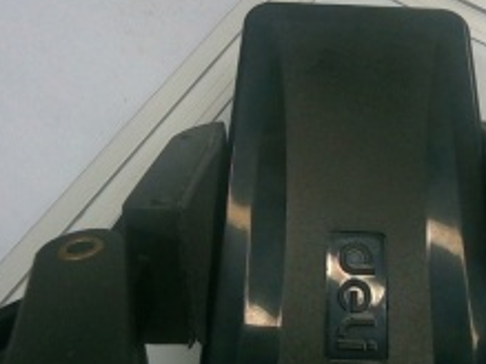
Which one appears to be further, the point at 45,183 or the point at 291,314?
the point at 45,183

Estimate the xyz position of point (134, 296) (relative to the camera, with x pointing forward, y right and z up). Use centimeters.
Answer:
(6.4, -1.3, -1.4)

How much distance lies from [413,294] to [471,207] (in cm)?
1.8

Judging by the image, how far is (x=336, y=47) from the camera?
90mm

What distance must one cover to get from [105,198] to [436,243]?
0.079 metres

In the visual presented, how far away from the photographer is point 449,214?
2.96 inches

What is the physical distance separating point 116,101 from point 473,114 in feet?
0.326

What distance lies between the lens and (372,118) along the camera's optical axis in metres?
0.083

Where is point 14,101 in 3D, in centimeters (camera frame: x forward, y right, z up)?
(14.7, -6.4, 2.3)

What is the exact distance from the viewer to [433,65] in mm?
85

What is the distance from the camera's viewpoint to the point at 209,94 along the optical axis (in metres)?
0.130

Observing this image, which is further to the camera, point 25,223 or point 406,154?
point 25,223

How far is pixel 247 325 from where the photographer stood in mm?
72

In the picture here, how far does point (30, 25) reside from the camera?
0.158m

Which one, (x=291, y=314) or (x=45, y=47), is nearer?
(x=291, y=314)

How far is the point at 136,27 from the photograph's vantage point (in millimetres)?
154

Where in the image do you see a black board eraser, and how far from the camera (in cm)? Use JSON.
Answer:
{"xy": [356, 198], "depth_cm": 7.8}
